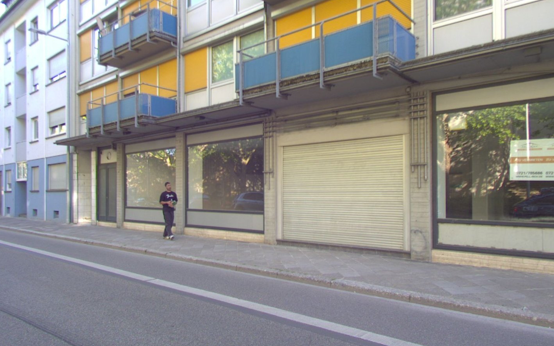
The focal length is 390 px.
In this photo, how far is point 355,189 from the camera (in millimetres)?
9083

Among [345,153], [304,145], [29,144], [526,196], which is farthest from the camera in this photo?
[29,144]

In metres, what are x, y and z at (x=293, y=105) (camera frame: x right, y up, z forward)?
(0.42, 1.68, 10.02)

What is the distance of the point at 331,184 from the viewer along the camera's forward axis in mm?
9468

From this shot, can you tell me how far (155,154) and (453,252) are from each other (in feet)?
37.6

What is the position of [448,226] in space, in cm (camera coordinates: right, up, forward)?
(337, -103, 783)

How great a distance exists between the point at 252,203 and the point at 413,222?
14.0m

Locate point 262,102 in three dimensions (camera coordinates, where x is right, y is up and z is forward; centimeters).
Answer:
(-37, 169, 962)

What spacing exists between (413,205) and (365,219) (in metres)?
1.13

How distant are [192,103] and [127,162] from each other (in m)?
4.66

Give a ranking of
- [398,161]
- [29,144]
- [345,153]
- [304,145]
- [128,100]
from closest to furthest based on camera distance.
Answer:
[398,161], [345,153], [304,145], [128,100], [29,144]

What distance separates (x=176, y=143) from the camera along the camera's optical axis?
13158mm

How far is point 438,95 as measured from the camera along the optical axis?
8.02 meters

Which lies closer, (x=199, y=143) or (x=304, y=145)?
(x=304, y=145)

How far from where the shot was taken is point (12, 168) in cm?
2406

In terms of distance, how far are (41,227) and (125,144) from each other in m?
6.22

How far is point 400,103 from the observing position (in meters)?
8.44

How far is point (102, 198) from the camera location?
1658 cm

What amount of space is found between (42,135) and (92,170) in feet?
20.6

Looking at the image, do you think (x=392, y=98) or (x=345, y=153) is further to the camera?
(x=345, y=153)

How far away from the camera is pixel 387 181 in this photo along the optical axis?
862cm

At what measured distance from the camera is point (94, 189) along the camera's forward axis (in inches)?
660

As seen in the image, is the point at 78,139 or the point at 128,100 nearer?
the point at 128,100
